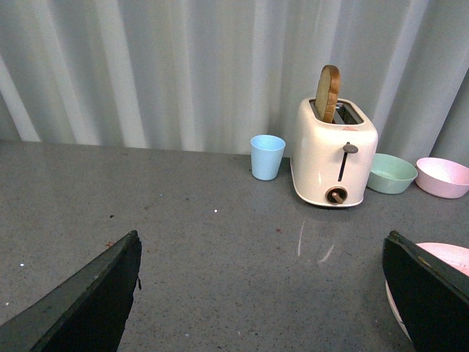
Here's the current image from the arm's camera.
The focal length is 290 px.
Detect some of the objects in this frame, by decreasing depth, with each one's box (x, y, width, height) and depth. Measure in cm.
- green bowl: [367, 153, 51, 41]; 69.5 cm
- pink bowl: [416, 158, 53, 41]; 68.6 cm
- blue cup: [251, 135, 35, 45]; 62.0 cm
- bread slice: [314, 65, 26, 58]; 53.1 cm
- cream toaster: [290, 98, 88, 110]; 52.1 cm
- pink plate: [385, 243, 84, 96]; 45.1 cm

